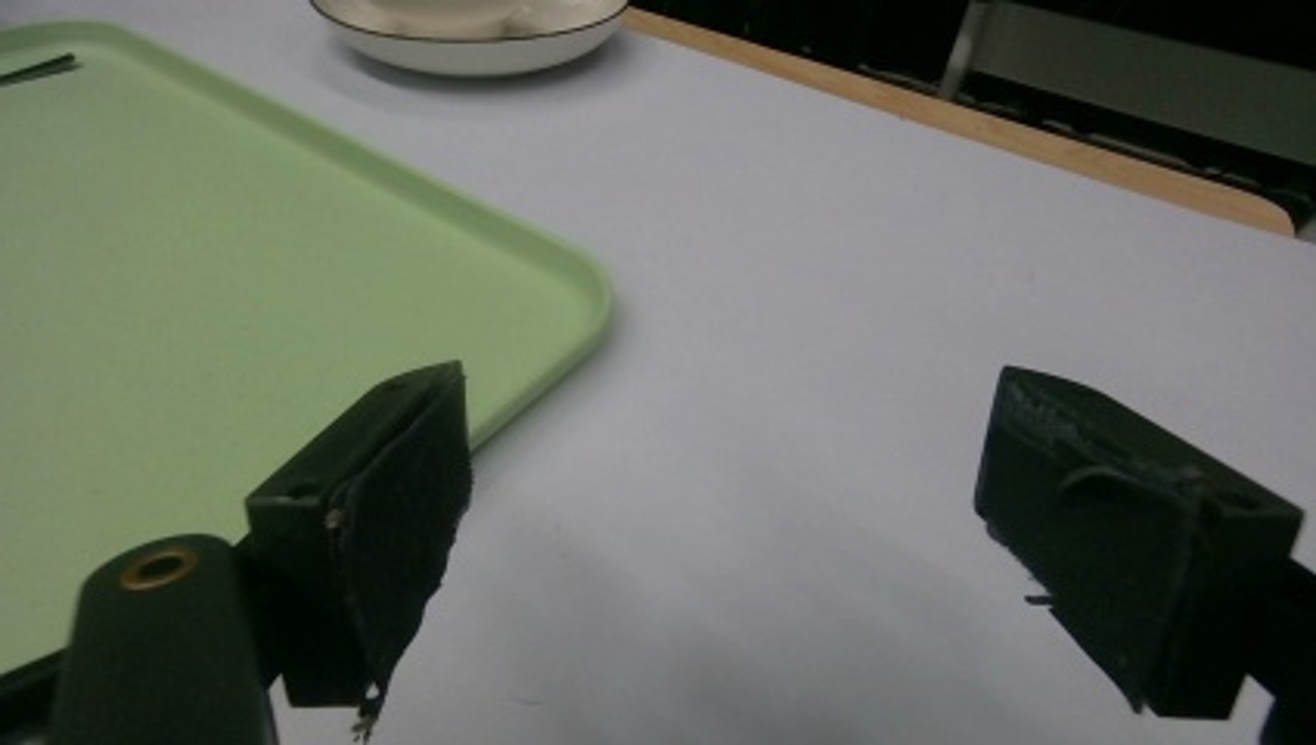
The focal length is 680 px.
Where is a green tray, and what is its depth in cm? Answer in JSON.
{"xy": [243, 268], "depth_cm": 23.7}
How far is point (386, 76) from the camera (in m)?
0.366
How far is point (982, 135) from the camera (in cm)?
40.9
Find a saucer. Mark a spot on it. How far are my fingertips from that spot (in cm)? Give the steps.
Where the fingertips would meet: at (710, 411), depth ≈ 11.2 cm
Saucer: at (370, 32), depth ≈ 33.0 cm
Forward = object depth - fingertip depth = 33.0 - 11.2 = 21.8 cm
Right of the fingertips ≈ -14.9 cm
Down from the fingertips ≈ -17.3 cm
Straight-line distance = √(forward² + right² + down²) = √(21.8² + (-14.9)² + (-17.3)²) = 31.6 cm
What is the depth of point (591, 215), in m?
0.282
